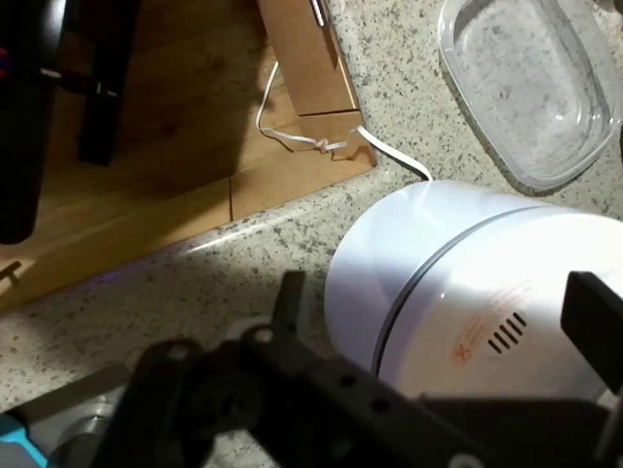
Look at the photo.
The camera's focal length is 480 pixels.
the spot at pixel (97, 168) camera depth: 132 centimetres
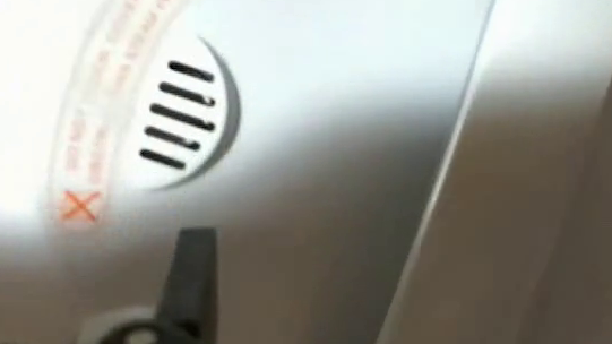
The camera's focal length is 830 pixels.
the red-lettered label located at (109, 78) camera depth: 21 centimetres
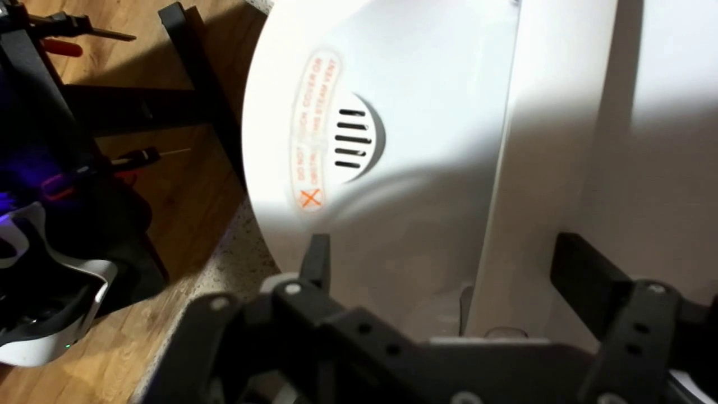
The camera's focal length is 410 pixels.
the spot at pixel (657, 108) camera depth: 16 centimetres
